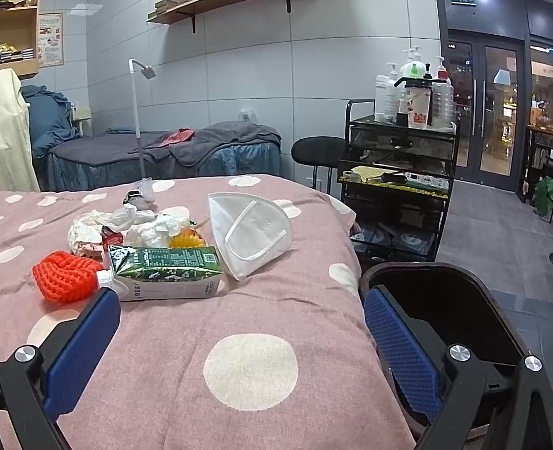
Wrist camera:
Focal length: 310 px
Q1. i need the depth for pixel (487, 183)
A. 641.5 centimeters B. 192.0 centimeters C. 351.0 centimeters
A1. C

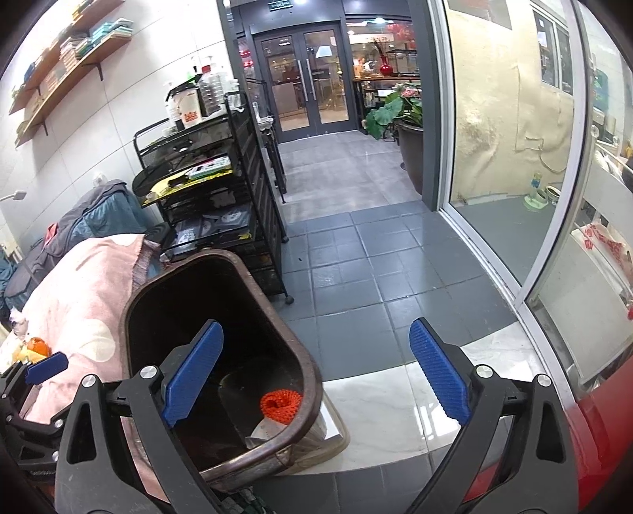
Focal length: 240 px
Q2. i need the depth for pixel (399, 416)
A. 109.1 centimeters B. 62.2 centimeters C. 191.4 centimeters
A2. B

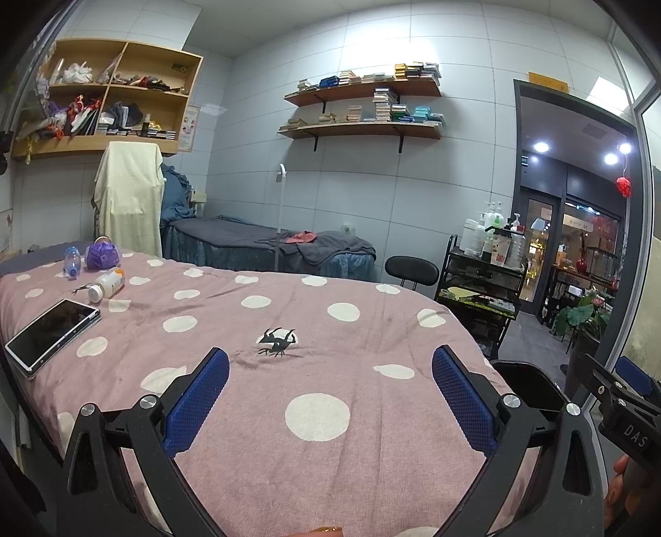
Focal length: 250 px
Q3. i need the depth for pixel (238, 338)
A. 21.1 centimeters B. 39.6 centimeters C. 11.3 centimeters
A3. B

